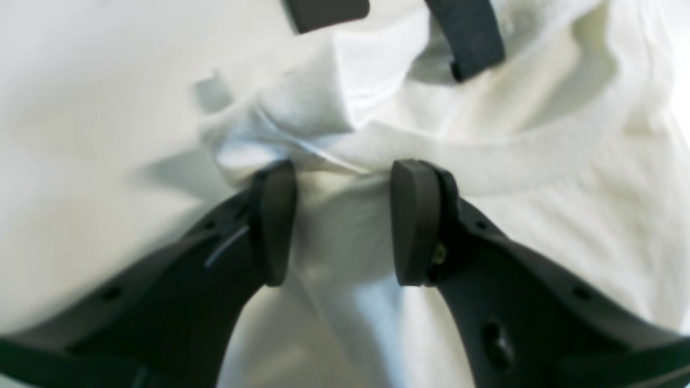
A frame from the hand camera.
In camera coordinates, pixel column 180, row 296 has a depth of 6.2 cm.
Pixel column 242, row 200 is at a depth of 9.0 cm.
Of pixel column 218, row 71 and pixel column 230, row 272, the one sitting further away is pixel column 218, row 71.
From the camera's viewpoint, the closer of pixel column 498, row 260 and pixel column 145, row 99 is pixel column 498, row 260.
From the viewpoint of this photo, pixel column 154, row 27 is 11.5 cm away.
The real-world distance between pixel column 498, row 260 and pixel column 218, row 71 is approximately 12.2 cm.
